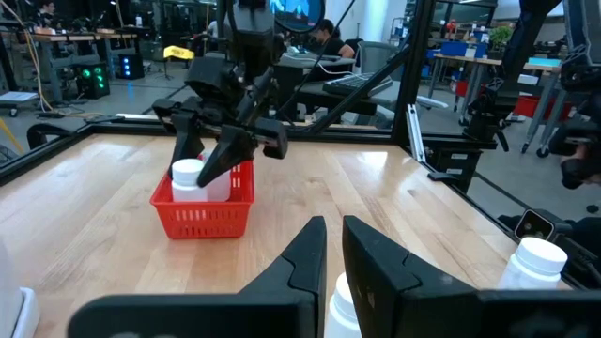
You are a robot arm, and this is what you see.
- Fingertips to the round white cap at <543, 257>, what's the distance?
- about 10.6 inches
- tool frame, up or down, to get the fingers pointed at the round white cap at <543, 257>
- down
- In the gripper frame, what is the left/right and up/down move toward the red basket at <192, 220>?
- left by 5.4 inches / down by 4.6 inches
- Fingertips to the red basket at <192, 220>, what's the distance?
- about 11.0 inches
